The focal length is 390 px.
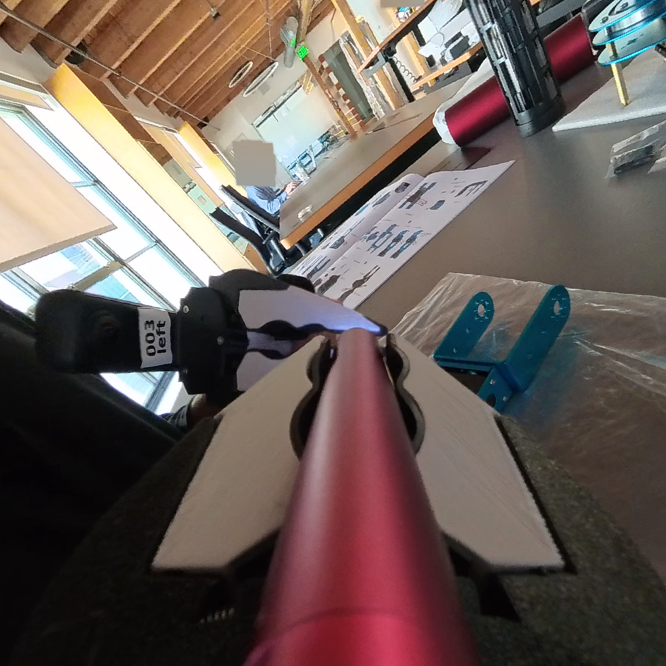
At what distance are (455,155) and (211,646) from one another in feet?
2.41

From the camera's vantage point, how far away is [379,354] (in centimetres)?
12.3

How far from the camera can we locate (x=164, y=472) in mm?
79

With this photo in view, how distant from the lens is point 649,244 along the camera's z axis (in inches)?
8.98

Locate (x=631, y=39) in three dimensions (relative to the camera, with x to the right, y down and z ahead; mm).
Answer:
(265, -254, 360)

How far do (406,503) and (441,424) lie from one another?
3.6cm

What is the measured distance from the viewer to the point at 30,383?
0.25m

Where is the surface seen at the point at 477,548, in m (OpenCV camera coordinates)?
(0.024, 0.036, 0.059)

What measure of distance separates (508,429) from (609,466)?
3.95 inches

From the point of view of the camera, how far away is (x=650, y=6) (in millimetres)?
321

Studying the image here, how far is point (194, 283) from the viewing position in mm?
5058

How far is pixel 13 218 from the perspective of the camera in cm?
261.5

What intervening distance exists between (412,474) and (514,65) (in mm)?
558

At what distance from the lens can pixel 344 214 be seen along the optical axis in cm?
132.4

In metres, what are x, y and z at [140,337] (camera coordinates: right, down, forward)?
(-0.120, 0.006, 0.258)

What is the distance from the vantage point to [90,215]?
3479 mm

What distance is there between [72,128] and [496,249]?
5.32m
